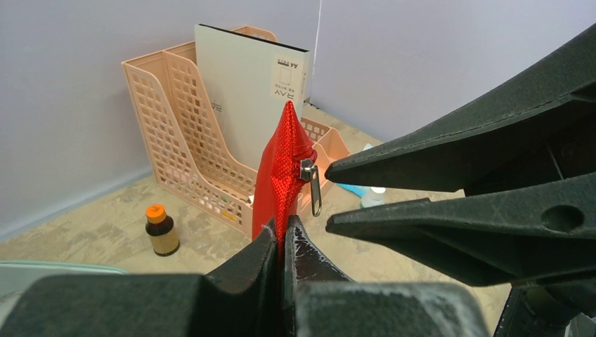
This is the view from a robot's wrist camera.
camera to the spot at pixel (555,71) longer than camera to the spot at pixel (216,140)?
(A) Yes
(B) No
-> (B) No
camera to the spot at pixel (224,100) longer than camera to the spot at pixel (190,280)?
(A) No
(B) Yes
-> (B) Yes
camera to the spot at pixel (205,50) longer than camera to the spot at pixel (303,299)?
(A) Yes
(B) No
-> (A) Yes
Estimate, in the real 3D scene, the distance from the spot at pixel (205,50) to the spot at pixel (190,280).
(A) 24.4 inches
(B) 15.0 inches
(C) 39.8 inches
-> (A) 24.4 inches
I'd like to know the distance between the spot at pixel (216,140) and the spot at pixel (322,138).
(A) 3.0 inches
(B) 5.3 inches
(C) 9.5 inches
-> (C) 9.5 inches
